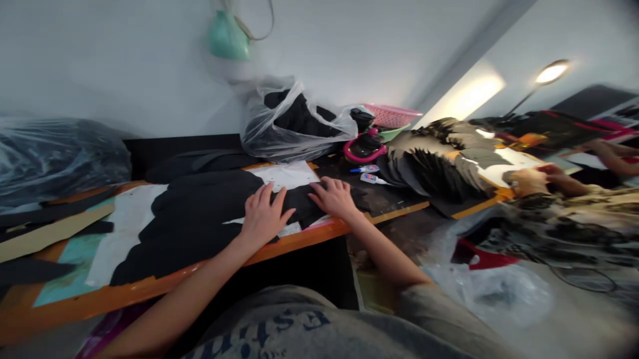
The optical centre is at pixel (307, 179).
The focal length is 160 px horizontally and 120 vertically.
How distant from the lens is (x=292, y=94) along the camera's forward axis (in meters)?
0.336

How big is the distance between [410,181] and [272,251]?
1.649ft

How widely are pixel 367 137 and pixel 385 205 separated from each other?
0.985 ft

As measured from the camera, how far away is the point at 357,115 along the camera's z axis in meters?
0.525

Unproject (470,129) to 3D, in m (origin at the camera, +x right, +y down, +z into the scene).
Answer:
(0.948, -0.383, 0.913)

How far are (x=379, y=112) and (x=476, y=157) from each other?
2.170 feet

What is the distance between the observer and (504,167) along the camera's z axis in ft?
2.591

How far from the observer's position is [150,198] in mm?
400

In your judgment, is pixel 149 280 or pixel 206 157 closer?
pixel 149 280

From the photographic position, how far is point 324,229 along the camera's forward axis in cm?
40.5

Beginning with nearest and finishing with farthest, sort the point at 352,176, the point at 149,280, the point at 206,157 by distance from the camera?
the point at 149,280 → the point at 206,157 → the point at 352,176

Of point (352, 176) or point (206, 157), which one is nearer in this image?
point (206, 157)

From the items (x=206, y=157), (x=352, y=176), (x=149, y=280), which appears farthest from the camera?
(x=352, y=176)

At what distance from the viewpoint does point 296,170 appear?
0.544 metres

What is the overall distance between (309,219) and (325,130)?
372 mm

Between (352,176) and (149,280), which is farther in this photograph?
(352,176)

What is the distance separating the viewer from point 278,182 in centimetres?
48.9

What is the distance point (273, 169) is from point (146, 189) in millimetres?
344

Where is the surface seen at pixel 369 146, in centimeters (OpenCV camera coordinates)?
(20.7, -14.4, 52.7)

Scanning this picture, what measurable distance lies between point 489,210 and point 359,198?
59.2cm

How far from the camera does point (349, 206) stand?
37.9 centimetres

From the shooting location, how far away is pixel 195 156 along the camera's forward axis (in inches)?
18.96

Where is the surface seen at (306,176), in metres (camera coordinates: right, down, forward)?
(-0.004, -0.011, 0.531)
